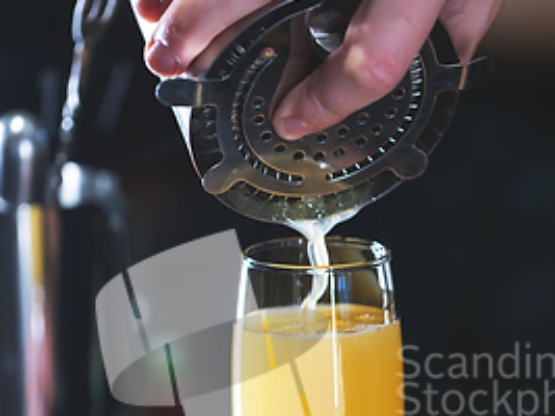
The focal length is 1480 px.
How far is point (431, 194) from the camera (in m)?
0.81
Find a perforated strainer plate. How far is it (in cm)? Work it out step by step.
Pixel: (325, 154)
Endpoints: (192, 134), (450, 117)
Size in pixels = √((450 − 192)² + (134 − 117)²) = 259 px
Real size ≈ 8.6 cm
Distance from the camera = focal length × real size / size in pixels = 1480 × 8.6 / 259 = 49.1 cm
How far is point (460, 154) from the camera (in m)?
0.81
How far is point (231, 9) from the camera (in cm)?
44.4
